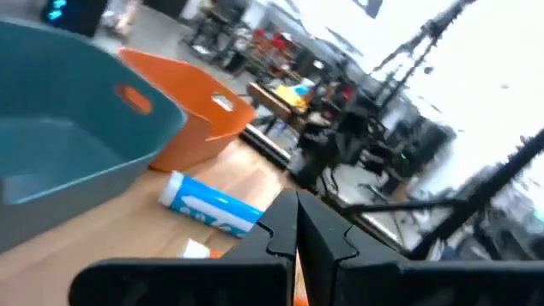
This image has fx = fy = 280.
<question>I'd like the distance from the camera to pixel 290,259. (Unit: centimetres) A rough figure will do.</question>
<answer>6 centimetres.</answer>
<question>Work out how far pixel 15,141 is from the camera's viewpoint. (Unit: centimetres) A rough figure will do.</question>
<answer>34 centimetres.</answer>
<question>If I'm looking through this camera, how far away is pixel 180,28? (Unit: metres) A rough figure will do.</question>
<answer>4.58 metres.</answer>
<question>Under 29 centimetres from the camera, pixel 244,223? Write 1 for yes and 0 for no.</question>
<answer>0</answer>
